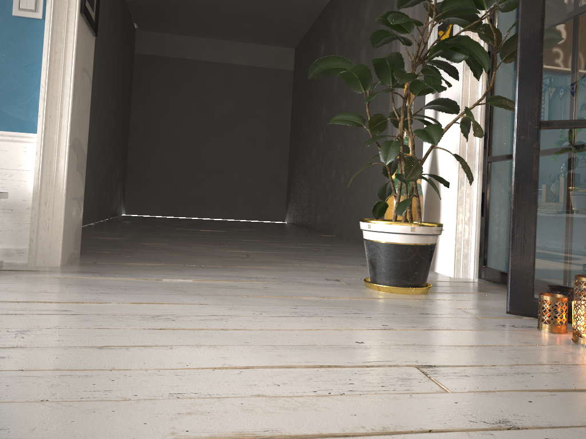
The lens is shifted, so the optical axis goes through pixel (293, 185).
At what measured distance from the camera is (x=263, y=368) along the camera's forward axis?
106 cm

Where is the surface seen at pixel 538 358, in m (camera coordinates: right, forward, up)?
(0.61, 1.26, -0.43)

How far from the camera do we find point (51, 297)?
1.63 meters

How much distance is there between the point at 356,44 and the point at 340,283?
12.1 feet

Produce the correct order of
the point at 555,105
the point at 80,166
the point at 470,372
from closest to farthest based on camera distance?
the point at 470,372
the point at 555,105
the point at 80,166

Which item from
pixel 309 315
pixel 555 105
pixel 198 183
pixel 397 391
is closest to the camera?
pixel 397 391

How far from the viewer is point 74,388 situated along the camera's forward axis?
0.90 metres

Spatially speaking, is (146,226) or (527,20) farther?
(146,226)

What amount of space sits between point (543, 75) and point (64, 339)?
166 cm

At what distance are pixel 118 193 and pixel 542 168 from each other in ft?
21.7

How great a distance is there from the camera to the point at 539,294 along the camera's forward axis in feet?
5.23

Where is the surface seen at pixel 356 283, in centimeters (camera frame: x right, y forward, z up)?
(29, 229, -45)

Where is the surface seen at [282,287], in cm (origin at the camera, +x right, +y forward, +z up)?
(-4, 207, -42)

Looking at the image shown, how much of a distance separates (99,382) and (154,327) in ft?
1.33

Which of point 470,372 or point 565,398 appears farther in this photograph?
point 470,372

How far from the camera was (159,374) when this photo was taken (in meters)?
0.99

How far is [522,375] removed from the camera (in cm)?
111

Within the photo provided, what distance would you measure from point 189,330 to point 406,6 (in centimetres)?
185

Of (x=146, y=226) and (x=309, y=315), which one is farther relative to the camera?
(x=146, y=226)

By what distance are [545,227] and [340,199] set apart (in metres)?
3.89

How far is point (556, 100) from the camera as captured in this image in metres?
1.69

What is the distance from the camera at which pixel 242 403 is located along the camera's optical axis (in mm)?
862

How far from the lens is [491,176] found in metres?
2.66
